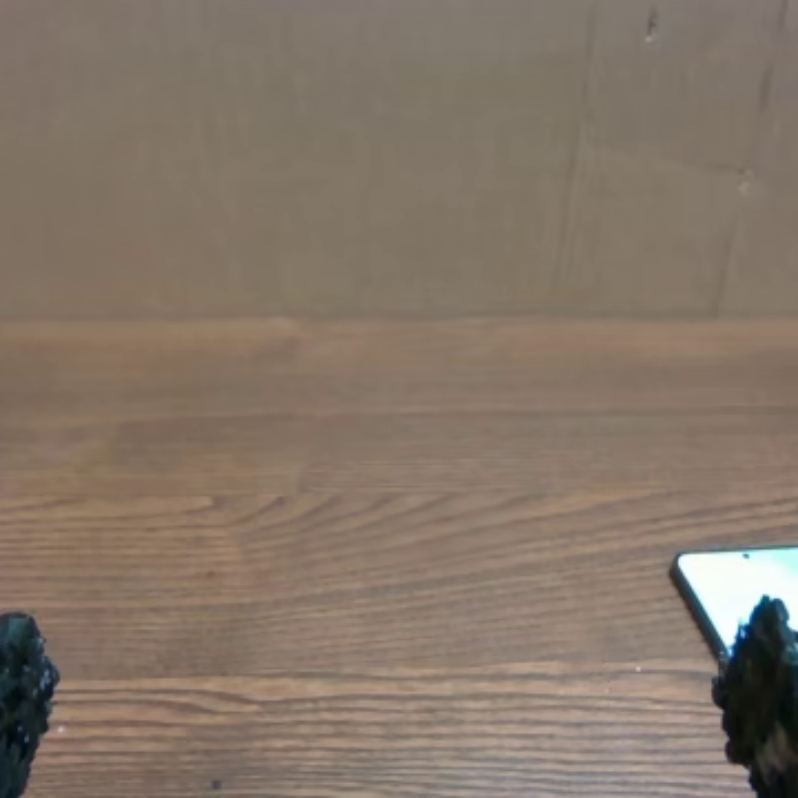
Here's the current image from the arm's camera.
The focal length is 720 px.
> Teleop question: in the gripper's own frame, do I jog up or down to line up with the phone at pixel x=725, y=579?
It's down.
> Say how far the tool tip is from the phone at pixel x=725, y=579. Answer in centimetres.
28.9 centimetres in a straight line.
